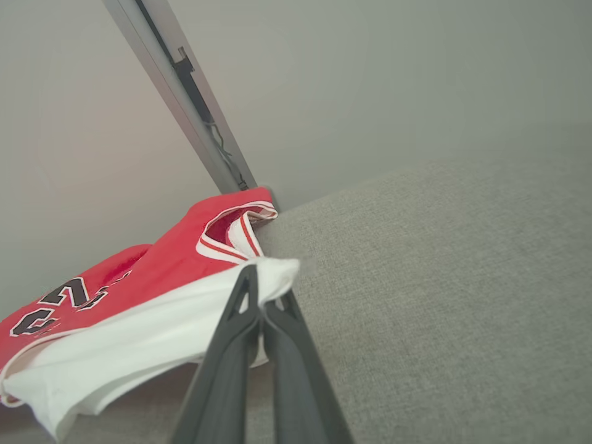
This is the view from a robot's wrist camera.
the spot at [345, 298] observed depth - 21.4 cm
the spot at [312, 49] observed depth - 46.4 cm
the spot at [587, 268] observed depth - 18.2 cm
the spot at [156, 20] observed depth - 40.9 cm
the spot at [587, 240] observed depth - 19.6 cm
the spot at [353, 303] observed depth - 21.0 cm
